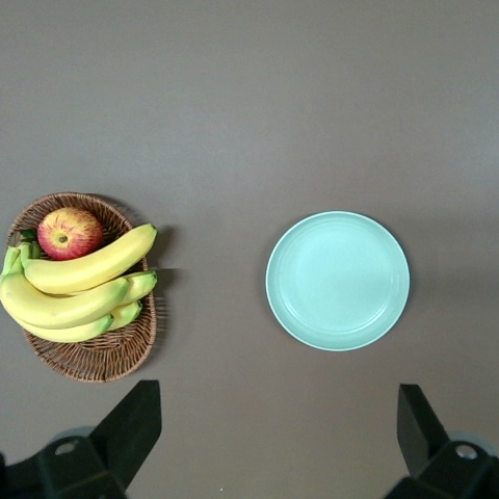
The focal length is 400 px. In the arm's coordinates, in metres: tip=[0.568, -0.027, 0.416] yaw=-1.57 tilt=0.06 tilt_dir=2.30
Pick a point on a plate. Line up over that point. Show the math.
Plate: at (338, 269)
Spot straight below the gripper: (311, 260)
Offset right in the picture ~ 0.037 m
Offset up in the picture ~ -0.014 m
Picture right, in the arm's axes = (cos(yaw), sin(yaw)) = (cos(-1.57), sin(-1.57)) = (0.001, -1.000)
Picture up, in the arm's axes = (-sin(yaw), cos(yaw)) = (1.000, 0.001)
Move = offset right * picture right + offset up * picture up = 0.037 * (0.001, -1.000) + (-0.014) * (1.000, 0.001) = (-0.014, -0.037) m
Goal = tip + move = (0.568, -0.027) + (-0.014, -0.037) = (0.554, -0.064) m
Distance to move = sqrt((-0.014)**2 + (-0.037)**2) = 0.040 m
Already lined up (within 0.02 m)? 0.040 >= 0.02, so no
